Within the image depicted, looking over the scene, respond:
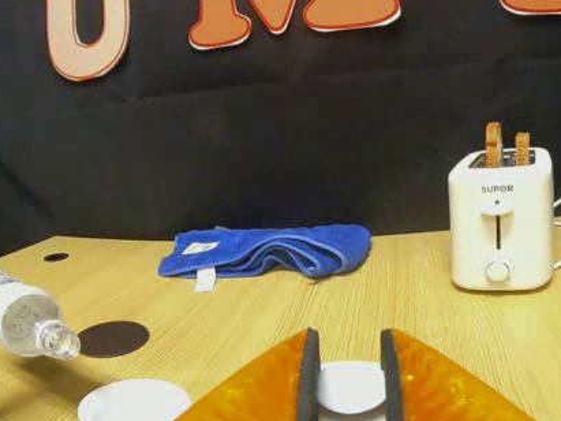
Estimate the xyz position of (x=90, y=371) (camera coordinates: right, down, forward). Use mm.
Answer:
(-197, 192, 392)

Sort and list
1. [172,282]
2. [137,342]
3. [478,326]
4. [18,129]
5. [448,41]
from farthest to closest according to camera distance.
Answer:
1. [18,129]
2. [172,282]
3. [448,41]
4. [137,342]
5. [478,326]

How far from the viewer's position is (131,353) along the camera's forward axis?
0.43 meters

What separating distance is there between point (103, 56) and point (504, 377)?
846 mm

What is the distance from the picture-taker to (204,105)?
2.312ft

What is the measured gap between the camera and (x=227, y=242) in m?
0.72

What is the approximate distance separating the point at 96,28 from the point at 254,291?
64.2 centimetres

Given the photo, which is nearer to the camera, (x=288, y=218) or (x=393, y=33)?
(x=393, y=33)

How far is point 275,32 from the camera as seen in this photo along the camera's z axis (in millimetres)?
616

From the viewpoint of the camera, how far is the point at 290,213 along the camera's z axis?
72.3cm

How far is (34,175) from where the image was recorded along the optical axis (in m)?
0.91

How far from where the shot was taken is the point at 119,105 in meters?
0.77

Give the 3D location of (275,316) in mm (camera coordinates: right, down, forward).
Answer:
(-9, 138, 487)

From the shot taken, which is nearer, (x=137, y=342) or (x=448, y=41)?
(x=137, y=342)

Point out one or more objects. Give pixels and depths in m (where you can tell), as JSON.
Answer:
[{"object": "white teacup lid", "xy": [351, 390]}, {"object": "dark round coaster", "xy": [111, 339], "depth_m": 0.459}, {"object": "bottle", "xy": [12, 312]}, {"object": "cream toaster", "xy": [501, 219], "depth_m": 0.394}, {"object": "folded blue towel", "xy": [265, 250], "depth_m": 0.621}]

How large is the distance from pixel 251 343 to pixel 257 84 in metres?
0.44

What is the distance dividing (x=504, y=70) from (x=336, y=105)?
254 millimetres

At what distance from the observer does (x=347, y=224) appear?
27.13 inches
